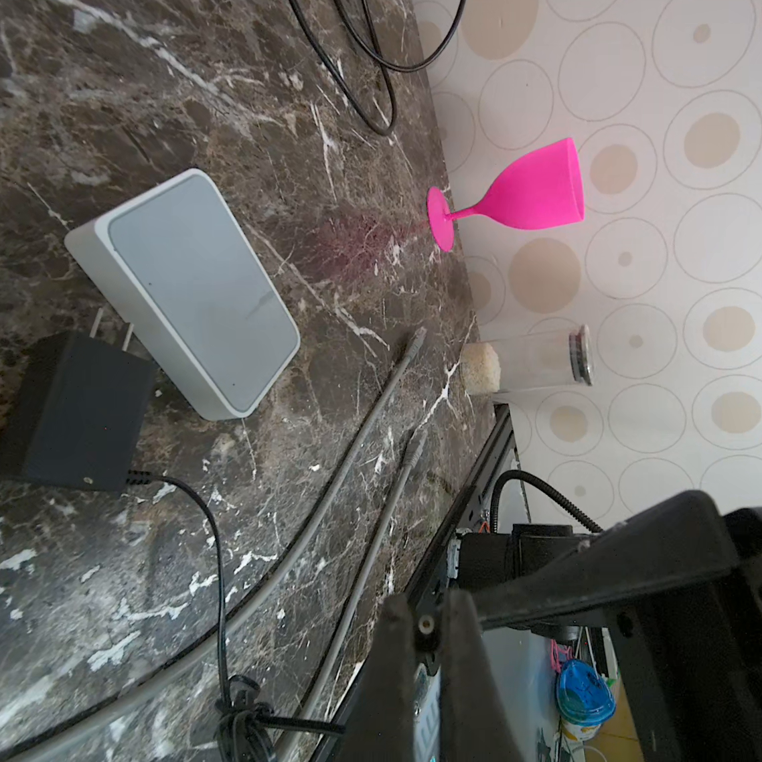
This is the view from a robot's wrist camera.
Input: In physical terms, which is narrower: the black power adapter or the white box at x=167, y=258?
1) the black power adapter
2) the white box
Output: 1) the black power adapter
Input: To sit in the horizontal centre of the image, should the white box at x=167, y=258 move right or left?
1) left
2) right
Output: 2) right
Input: Relative to the white box at x=167, y=258, is the black power adapter up or down in the image?
1) down
2) up
Output: 1) down
Input: With the wrist camera held in place, toward which side should the black power adapter be moved to centre it horizontally in the image?
1) right
2) left
Output: 1) right
